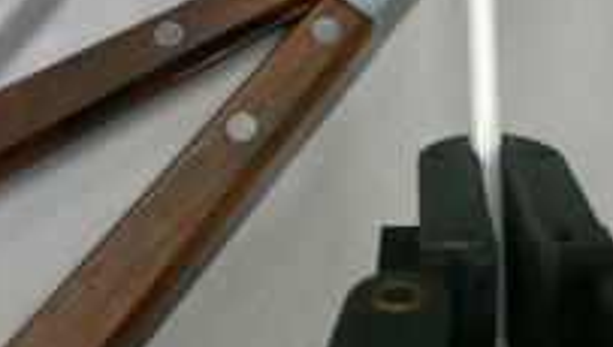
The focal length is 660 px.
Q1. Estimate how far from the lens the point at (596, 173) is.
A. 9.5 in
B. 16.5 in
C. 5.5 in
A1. C

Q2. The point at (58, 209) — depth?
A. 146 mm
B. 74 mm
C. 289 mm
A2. A

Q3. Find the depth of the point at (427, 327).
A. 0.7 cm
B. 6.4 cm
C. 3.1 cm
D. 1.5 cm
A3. B

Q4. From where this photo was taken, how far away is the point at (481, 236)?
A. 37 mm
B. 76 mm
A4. B

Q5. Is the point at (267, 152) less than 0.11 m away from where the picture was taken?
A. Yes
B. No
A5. B

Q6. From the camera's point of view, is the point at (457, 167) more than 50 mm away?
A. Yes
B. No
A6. A

